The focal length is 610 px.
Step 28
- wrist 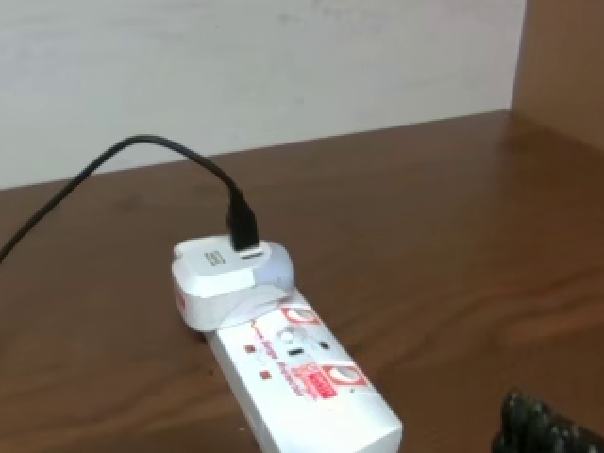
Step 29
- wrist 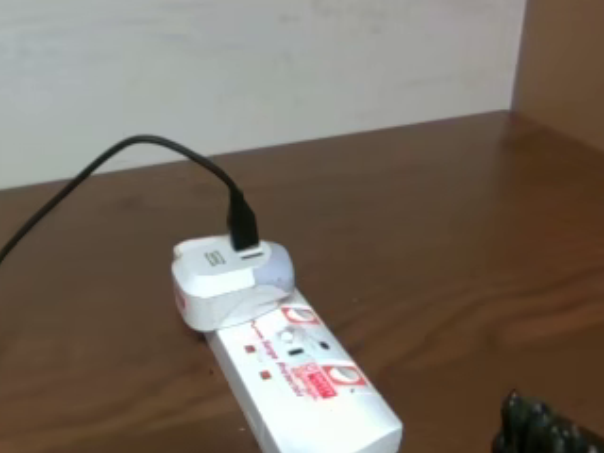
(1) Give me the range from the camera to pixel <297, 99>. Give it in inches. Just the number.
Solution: 26.2
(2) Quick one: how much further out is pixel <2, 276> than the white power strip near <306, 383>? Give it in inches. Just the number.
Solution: 4.8
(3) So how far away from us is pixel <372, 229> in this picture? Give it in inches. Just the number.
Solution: 20.2
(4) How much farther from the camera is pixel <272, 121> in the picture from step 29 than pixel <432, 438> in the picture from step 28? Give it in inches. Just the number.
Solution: 13.5
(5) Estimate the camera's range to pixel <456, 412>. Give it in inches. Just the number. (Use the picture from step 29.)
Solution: 13.3
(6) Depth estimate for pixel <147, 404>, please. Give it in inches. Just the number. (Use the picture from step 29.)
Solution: 12.8
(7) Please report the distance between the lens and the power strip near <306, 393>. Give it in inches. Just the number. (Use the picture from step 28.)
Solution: 12.0
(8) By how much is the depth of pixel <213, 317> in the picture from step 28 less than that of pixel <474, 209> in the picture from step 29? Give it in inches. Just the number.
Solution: 7.9
